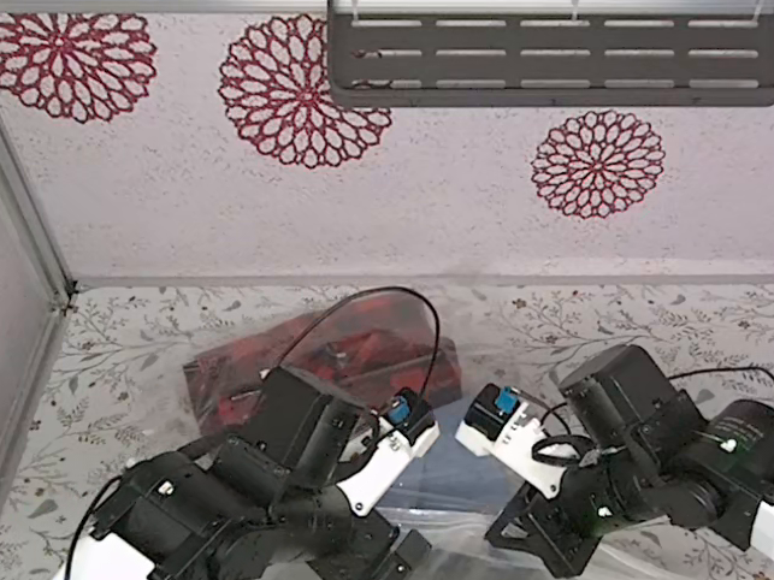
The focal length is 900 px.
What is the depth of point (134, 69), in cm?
102.7
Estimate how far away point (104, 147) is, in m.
1.112
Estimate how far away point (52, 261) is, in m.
1.220
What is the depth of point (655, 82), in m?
0.956
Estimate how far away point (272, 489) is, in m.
0.536
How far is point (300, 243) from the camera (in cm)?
122.7
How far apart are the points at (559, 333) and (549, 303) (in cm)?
6.0
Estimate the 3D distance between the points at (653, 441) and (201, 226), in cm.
80.3
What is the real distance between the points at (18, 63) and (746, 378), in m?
0.948
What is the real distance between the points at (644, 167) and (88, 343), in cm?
76.0
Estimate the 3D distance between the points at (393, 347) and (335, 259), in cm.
20.1
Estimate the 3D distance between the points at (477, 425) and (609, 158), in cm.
58.5
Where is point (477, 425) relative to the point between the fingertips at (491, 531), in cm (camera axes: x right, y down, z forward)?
-1.5, -9.5, -8.0
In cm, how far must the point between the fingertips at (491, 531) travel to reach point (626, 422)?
20.3
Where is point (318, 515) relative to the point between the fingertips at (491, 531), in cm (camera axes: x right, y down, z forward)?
-12.5, -3.9, -15.7
